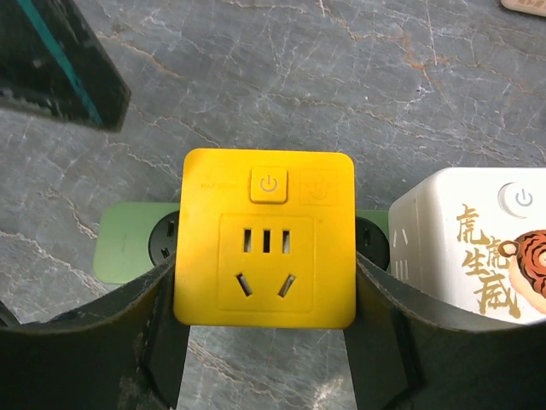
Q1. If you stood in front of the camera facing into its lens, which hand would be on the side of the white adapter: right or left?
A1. Left

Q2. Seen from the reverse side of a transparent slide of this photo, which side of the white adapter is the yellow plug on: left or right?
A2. Right

